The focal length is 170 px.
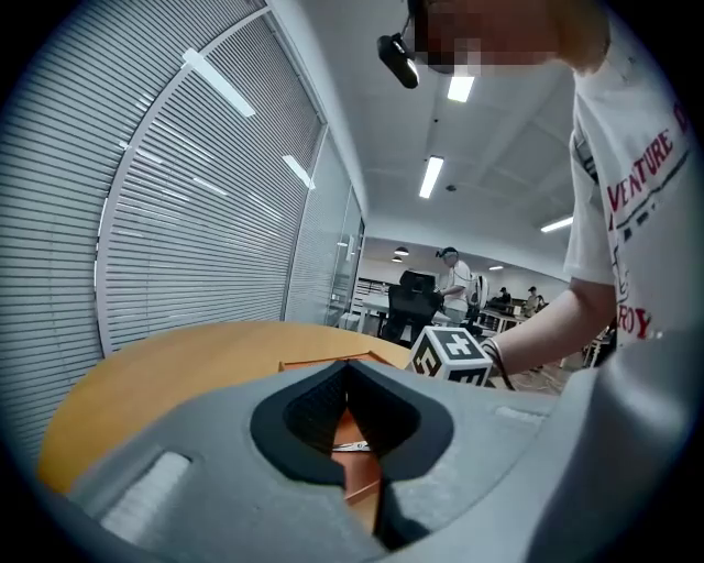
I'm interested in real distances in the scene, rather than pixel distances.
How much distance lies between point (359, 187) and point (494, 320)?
226.28 inches

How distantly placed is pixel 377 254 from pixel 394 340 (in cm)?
401.0

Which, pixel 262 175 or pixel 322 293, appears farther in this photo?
pixel 322 293

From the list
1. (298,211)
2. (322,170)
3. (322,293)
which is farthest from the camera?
(322,293)

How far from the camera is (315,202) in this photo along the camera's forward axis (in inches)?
55.49

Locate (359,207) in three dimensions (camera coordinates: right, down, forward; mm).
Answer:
(155, -1467, 3156)

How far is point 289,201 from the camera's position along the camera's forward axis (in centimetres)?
105.1

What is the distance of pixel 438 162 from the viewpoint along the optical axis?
1929mm

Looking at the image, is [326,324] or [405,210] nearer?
[326,324]

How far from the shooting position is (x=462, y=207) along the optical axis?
3.871m

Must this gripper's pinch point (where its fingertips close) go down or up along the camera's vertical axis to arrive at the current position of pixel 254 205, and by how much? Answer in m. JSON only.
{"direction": "up", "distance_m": 0.455}

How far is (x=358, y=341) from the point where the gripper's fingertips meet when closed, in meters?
0.656

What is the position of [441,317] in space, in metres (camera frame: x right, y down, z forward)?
(0.979, 0.401, 1.649)

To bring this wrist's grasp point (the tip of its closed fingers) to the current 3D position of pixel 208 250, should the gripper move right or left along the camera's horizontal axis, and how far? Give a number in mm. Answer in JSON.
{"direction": "left", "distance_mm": 612}

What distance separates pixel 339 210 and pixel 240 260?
1.614m

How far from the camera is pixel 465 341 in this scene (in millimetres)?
167

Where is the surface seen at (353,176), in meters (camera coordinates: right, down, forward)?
(0.035, -1.618, 2.331)

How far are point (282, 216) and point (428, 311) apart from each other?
1.475 meters

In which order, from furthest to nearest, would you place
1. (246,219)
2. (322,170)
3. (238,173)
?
(322,170) > (246,219) > (238,173)

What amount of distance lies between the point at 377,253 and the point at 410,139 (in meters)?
3.420

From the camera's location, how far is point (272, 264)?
3.350 feet

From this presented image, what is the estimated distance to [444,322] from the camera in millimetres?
1629

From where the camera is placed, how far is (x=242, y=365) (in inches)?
14.56

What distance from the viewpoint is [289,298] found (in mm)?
1288

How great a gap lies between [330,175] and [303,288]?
4.000ft

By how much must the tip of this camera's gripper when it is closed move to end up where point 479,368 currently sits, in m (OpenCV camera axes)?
(0.125, 0.039, 0.026)
